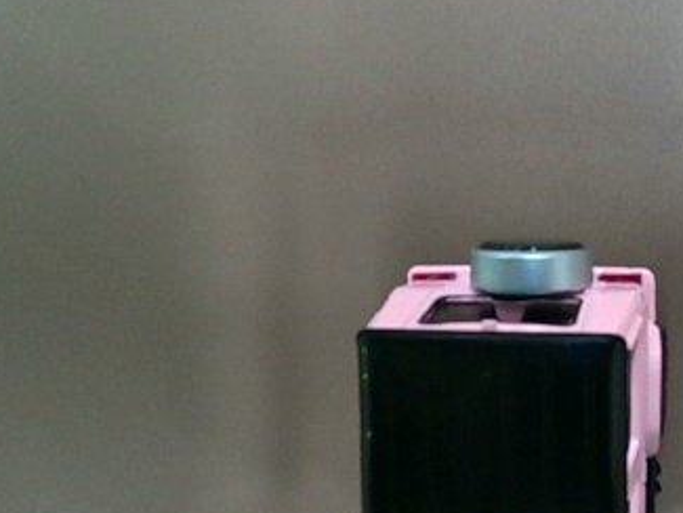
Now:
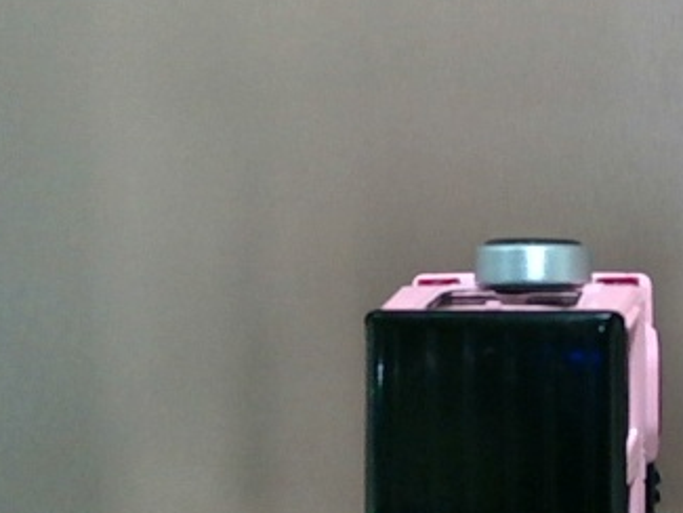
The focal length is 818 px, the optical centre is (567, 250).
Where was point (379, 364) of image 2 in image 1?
moved
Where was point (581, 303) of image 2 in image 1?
moved
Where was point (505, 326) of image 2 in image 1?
moved
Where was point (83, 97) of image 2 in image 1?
out of view
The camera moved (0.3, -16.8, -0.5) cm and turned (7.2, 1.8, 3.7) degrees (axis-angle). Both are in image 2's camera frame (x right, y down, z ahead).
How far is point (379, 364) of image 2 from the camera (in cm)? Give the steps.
Same point in image 1: it moved, so can't triangulate
Estimated depth ≈ 12.5 cm
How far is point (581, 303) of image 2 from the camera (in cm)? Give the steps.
Same point in image 1: it moved, so can't triangulate
Estimated depth ≈ 12.9 cm
